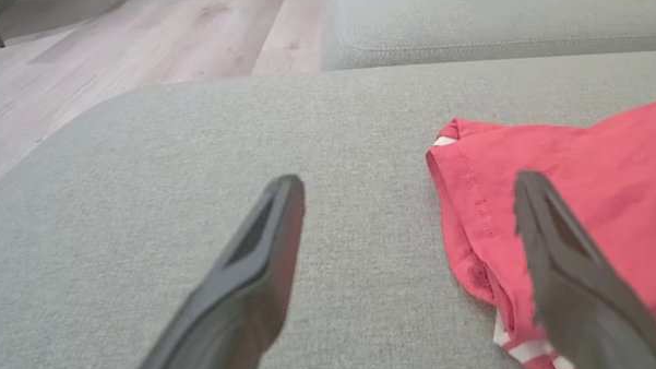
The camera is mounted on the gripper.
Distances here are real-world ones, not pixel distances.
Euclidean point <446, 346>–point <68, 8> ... 2427 mm
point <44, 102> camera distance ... 1487 mm
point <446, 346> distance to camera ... 248 mm
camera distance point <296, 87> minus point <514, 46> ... -164 mm
